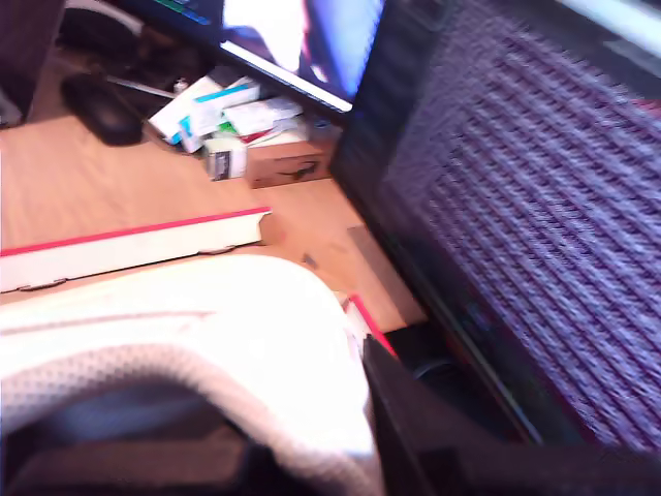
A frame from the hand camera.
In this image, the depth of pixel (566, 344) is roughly 13 in.
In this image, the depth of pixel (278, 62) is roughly 26 in.
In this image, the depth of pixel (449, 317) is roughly 17 in.
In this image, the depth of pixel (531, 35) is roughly 13 in.
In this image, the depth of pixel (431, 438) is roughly 3 in.
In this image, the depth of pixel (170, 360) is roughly 3 in.
